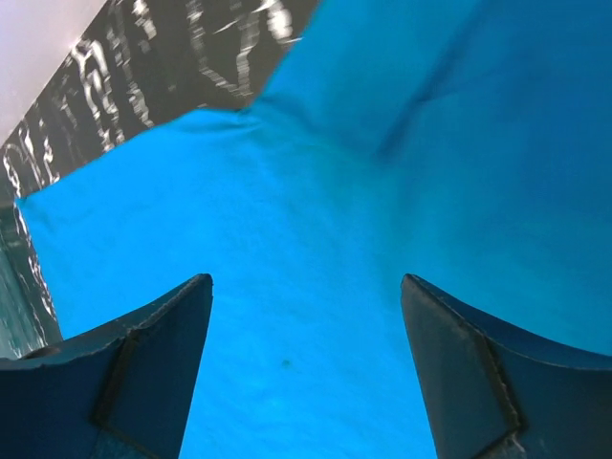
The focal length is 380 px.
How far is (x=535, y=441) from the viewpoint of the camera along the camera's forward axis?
65 millimetres

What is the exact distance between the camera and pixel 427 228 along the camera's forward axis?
0.17m

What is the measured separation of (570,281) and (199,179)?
0.21 metres

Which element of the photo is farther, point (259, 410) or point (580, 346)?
point (259, 410)

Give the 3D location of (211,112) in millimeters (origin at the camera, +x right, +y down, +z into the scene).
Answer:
(-60, -74, 228)

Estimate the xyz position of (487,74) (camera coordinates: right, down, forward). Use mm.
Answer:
(68, -61, 142)

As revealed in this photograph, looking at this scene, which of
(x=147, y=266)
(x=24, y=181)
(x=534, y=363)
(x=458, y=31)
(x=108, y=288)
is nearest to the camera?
(x=534, y=363)

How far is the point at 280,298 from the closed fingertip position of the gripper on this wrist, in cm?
8.9

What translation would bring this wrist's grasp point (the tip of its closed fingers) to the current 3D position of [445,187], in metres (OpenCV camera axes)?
(0.060, -0.039, 0.012)

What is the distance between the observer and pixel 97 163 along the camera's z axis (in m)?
0.32

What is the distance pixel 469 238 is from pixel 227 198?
14.6 centimetres

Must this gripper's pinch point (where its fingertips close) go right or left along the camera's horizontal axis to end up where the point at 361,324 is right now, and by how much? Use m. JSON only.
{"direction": "right", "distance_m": 0.030}

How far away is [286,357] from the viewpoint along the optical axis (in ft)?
0.80

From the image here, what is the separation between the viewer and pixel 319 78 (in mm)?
181

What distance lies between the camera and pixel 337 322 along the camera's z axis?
21.2 centimetres

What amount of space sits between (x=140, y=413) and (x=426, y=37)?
0.531 ft

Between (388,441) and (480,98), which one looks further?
(388,441)

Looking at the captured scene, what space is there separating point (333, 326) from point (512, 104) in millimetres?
141

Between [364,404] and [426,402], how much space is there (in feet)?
0.35

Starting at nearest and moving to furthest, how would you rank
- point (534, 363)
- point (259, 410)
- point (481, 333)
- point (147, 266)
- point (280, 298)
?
point (534, 363) < point (481, 333) < point (280, 298) < point (259, 410) < point (147, 266)

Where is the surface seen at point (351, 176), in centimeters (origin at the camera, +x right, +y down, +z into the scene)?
(2.0, -2.8, 18.5)

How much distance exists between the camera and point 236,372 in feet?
0.91

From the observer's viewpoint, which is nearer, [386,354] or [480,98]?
[480,98]

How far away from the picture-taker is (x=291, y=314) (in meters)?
0.23

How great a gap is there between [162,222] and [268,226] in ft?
0.35

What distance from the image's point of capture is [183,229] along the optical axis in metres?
0.27

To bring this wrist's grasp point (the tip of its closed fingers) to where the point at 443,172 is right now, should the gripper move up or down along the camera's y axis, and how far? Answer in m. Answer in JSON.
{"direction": "up", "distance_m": 0.045}
